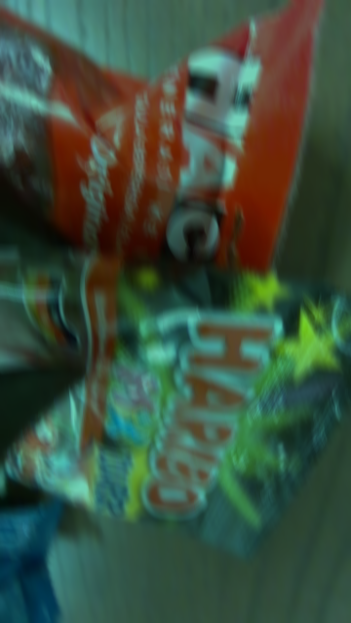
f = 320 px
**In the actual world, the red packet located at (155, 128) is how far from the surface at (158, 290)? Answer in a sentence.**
The straight-line distance between the red packet located at (155, 128) and the surface at (158, 290) is 4.1 centimetres.

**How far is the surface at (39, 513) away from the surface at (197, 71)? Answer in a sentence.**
The 3D distance between the surface at (39, 513) and the surface at (197, 71) comes to 16.2 centimetres.

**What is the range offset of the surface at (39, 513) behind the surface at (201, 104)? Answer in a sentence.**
The extra depth of the surface at (39, 513) over the surface at (201, 104) is 5.3 centimetres.

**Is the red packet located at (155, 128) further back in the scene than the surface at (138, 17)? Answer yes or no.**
no

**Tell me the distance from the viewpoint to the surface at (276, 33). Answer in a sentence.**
The camera depth at the surface at (276, 33) is 7.0 centimetres.

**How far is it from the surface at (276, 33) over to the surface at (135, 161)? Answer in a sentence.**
Taking depth into account, the surface at (276, 33) and the surface at (135, 161) are 4.2 centimetres apart.

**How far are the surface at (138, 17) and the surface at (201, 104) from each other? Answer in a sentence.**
The surface at (138, 17) and the surface at (201, 104) sit about 6.0 centimetres from each other.

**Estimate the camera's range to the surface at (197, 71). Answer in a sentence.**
In this image, the depth of the surface at (197, 71) is roughly 7.4 centimetres.

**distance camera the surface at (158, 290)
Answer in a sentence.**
The surface at (158, 290) sits 7.0 centimetres from the camera.

